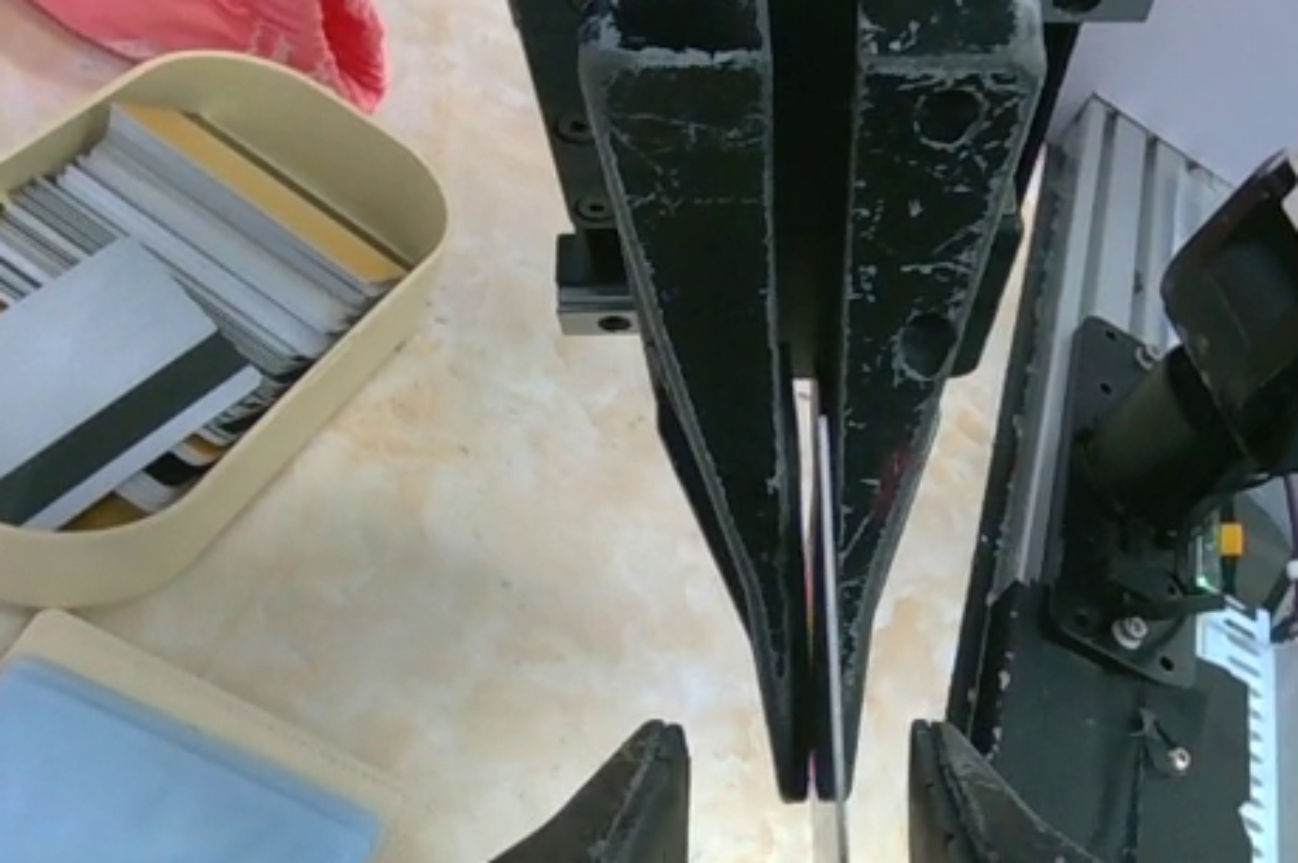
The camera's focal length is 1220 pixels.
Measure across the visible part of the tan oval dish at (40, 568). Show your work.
Actual span ≈ 11.9 cm
Edge pixels: (14, 153), (236, 513)
Span in the image = sqrt((236 - 14)^2 + (513 - 153)^2) = 423 px
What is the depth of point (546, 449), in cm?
41.3
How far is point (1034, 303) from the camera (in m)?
0.595
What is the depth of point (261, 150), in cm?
39.2
